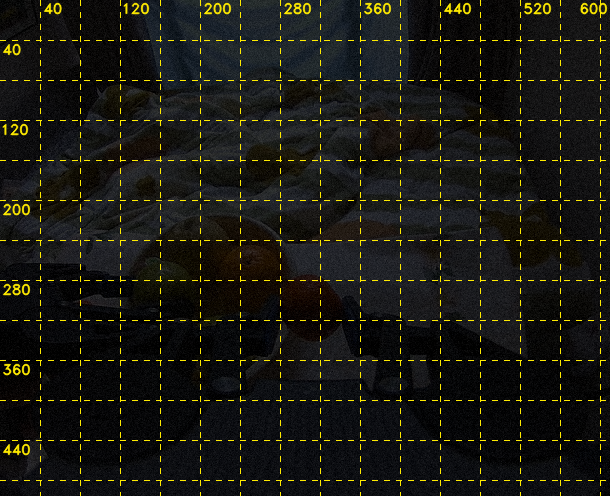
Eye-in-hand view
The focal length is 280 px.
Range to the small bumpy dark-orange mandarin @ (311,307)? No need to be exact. 12cm
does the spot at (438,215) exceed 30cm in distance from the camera yes
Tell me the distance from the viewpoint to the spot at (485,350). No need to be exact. 7cm
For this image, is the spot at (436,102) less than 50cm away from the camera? no
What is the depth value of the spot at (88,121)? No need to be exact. 82cm
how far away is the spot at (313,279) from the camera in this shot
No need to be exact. 13cm
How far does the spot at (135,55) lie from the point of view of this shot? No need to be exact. 103cm
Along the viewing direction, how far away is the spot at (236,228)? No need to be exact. 31cm
